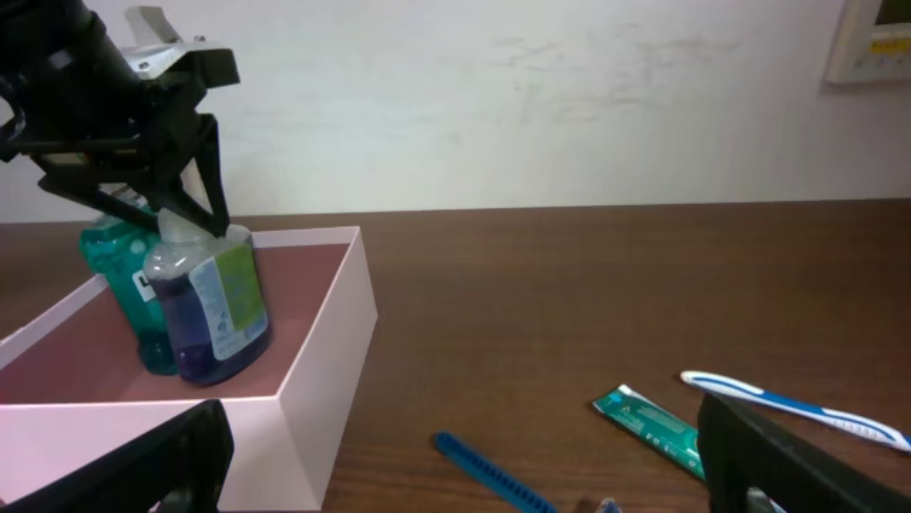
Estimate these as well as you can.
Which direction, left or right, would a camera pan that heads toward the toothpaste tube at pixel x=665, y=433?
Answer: right
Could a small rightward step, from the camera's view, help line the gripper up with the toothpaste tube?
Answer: yes
